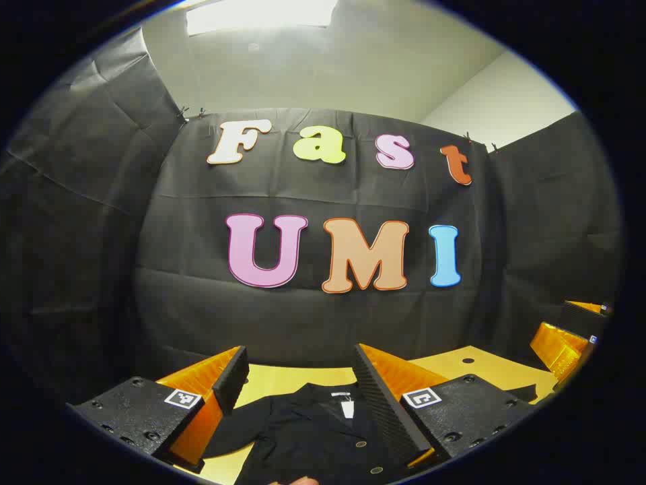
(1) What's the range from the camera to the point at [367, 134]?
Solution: 34 inches
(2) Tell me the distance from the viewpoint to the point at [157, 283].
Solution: 25 inches
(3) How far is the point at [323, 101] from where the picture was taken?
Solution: 73 inches
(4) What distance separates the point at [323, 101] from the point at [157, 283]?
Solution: 94 inches
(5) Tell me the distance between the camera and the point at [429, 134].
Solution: 35 inches
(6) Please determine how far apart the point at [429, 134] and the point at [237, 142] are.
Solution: 38 inches
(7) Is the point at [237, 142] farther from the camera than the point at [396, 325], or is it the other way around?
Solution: the point at [237, 142]
